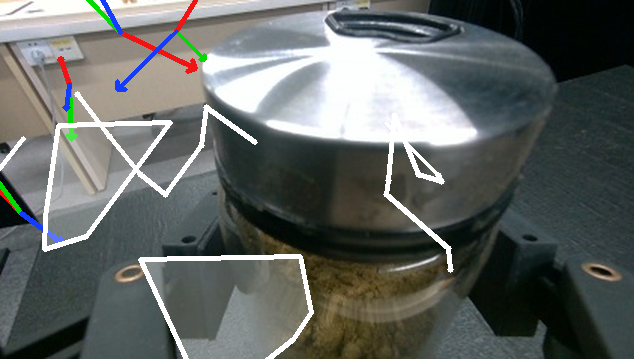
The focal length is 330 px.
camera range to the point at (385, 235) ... 56 mm
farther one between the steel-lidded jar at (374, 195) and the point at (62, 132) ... the point at (62, 132)
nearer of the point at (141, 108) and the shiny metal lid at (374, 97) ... the shiny metal lid at (374, 97)
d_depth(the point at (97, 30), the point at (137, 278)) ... 1068 mm
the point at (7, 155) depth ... 1752 mm
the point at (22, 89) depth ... 1170 mm
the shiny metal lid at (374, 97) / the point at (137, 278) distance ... 59 mm
